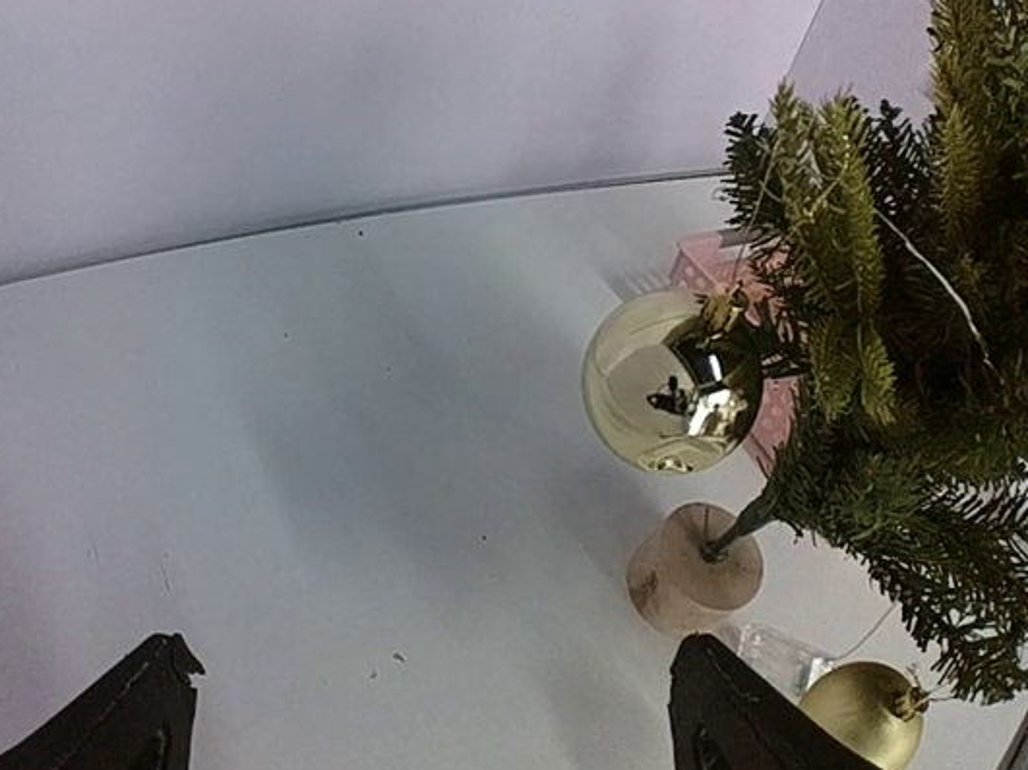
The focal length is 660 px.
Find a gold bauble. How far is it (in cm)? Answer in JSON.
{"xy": [672, 385], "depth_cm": 17.9}
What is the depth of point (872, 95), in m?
0.702
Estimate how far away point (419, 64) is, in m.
0.534
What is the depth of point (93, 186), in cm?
46.1
